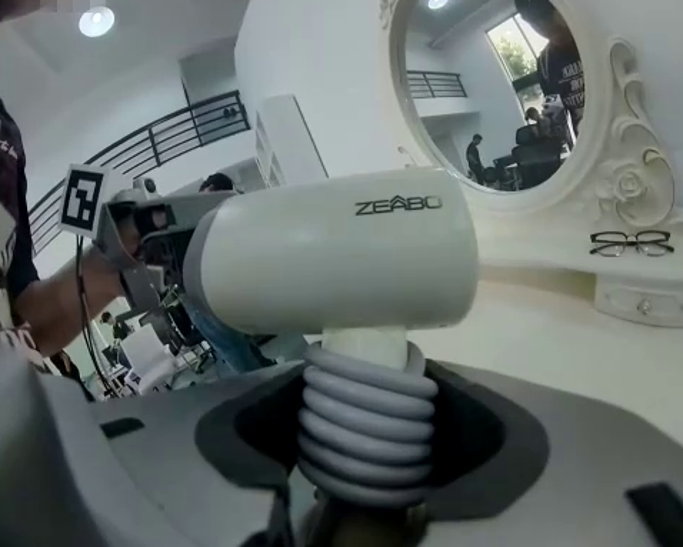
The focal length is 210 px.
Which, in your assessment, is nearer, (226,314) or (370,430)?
(370,430)

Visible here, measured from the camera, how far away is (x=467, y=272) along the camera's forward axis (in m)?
0.063

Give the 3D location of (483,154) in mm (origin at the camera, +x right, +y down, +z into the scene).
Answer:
(337, -286, 406)

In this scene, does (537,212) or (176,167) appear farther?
(176,167)

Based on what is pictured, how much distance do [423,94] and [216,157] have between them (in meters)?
3.435

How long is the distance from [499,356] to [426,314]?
1.068ft

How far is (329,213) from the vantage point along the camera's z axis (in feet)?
0.237

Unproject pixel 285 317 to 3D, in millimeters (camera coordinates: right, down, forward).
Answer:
(-22, 17, 82)

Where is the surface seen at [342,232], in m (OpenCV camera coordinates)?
(0.000, -0.014, 0.070)

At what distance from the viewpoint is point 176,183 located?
269.0 cm

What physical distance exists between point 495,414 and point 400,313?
0.143 ft

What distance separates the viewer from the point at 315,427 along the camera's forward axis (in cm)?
7.0

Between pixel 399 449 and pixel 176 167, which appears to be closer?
pixel 399 449

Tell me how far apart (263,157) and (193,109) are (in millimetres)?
2860

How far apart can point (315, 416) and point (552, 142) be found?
53.4cm

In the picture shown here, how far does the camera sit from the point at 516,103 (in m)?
0.271

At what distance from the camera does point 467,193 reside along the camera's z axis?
0.485m

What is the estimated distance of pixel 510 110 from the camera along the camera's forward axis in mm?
290

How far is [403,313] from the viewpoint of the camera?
0.072 metres

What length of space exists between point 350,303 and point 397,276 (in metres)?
0.019

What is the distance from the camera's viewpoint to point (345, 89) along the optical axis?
0.658 m

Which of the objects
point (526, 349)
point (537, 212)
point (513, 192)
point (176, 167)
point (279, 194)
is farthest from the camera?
point (176, 167)

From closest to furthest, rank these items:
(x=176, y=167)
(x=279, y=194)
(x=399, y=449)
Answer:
(x=399, y=449) → (x=279, y=194) → (x=176, y=167)
